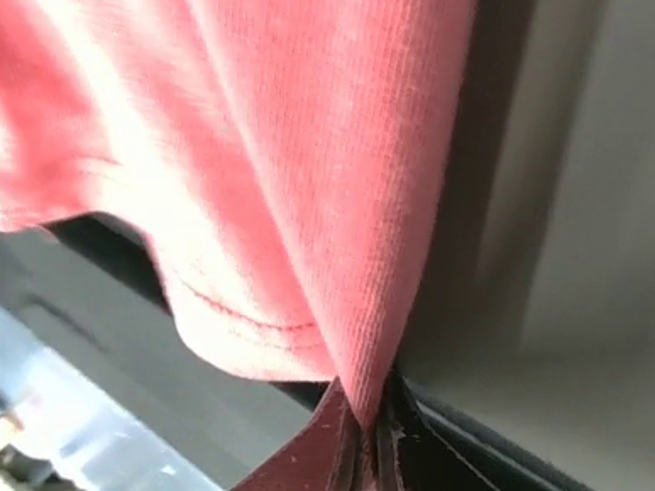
camera to the fabric at (339, 188) distance pls
99 mm

From the camera's point of view, is pixel (222, 122) or pixel (99, 270) farther away?
Pixel (99, 270)

Tell me how far into the scene pixel (496, 236) sits, measured from the camera.
98 mm

